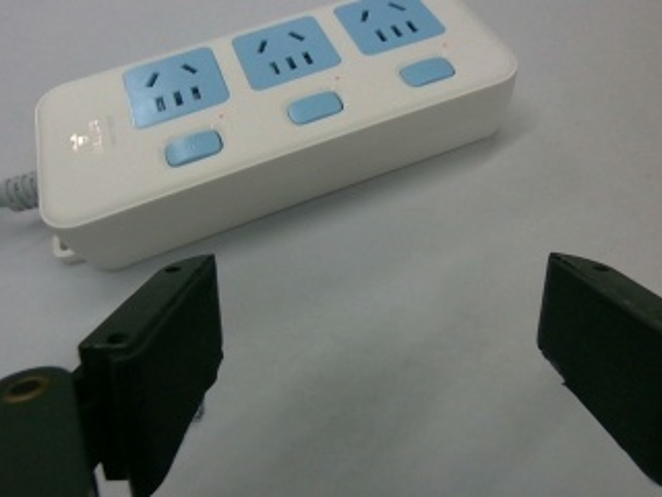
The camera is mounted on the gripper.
Point (600, 365) is how far from the camera?
A) 7.7 centimeters
B) 14.2 centimeters
C) 2.3 centimeters
D) 4.2 centimeters
A

Need depth of point (464, 317) from the camera.
A) 3.2 centimeters
B) 6.7 centimeters
C) 14.0 centimeters
C

Could you estimate how far point (104, 400) is from the camera?
A) 16.1 centimeters
B) 4.3 centimeters
C) 6.7 centimeters
D) 10.4 centimeters
C

I need to know which is nearer the camera, point (321, 413) or the power strip @ (267, 114).
A) the power strip @ (267, 114)
B) point (321, 413)
B

